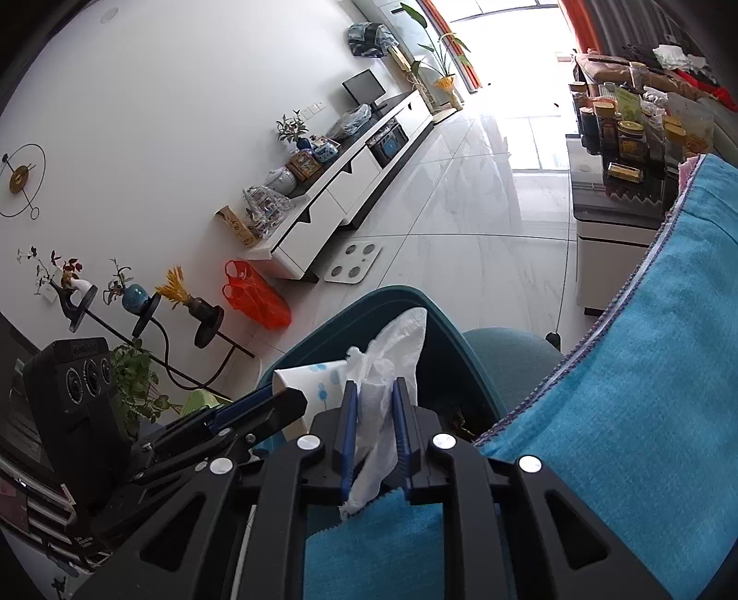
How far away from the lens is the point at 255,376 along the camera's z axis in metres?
1.399

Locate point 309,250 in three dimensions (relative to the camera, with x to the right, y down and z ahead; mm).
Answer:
(-342, -379, 1493)

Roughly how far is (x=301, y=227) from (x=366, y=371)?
4.729ft

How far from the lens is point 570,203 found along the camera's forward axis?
39.39 inches

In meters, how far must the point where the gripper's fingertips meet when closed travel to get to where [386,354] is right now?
0.023

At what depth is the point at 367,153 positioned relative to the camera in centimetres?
163.2

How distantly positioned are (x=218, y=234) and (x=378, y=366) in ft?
5.282

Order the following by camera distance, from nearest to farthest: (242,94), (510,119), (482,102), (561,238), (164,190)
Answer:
(561,238) → (164,190) → (242,94) → (510,119) → (482,102)

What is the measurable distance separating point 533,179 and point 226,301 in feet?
6.034

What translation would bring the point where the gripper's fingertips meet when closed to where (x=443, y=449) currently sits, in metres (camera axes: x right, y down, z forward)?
(0.019, 0.000, -0.057)

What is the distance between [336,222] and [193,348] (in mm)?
1108

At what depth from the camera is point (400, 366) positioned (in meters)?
0.135

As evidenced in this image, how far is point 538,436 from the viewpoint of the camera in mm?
86

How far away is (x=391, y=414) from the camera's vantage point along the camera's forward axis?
0.110m

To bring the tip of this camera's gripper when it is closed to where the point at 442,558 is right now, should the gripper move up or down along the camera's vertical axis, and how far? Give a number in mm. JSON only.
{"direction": "down", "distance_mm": 49}

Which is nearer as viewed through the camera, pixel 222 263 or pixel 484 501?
pixel 484 501

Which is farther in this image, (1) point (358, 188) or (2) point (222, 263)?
(1) point (358, 188)

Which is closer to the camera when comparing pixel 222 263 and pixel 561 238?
pixel 561 238

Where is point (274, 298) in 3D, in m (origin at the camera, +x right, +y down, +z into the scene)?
(-0.527, -0.116, 1.474)

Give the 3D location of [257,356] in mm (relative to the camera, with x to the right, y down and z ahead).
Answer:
(-644, 203, 1493)

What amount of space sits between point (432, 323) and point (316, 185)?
1.476 m

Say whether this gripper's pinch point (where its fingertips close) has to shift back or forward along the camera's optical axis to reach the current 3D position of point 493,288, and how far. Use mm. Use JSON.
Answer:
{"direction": "forward", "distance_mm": 856}

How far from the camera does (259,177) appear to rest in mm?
1488

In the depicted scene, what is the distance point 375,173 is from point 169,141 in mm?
1339

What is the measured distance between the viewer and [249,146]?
1384 millimetres

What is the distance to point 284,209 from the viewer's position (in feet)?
4.785

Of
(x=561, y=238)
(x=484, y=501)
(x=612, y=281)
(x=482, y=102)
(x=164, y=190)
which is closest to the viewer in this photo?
(x=484, y=501)
